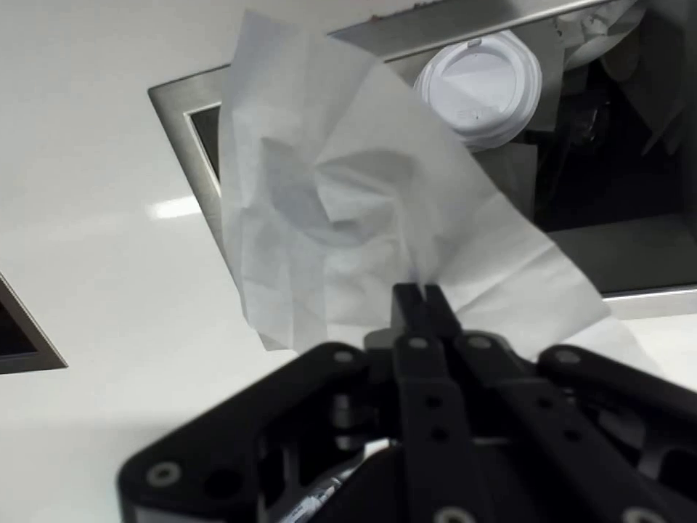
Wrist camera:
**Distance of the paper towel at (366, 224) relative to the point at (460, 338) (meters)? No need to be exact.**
They're about 0.06 meters apart.

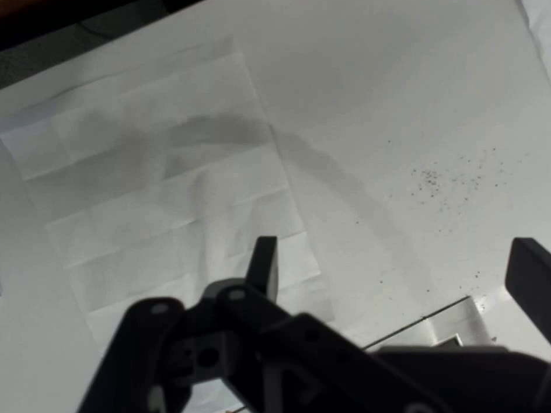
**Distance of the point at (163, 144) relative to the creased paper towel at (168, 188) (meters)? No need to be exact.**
They're about 0.02 meters apart.

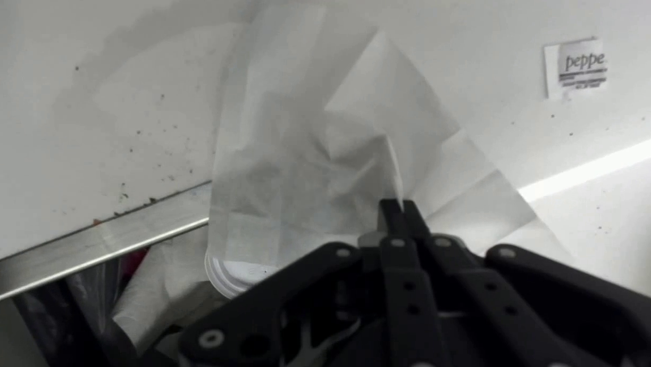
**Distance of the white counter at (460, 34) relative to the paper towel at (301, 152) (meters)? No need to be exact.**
They're about 0.09 meters apart.

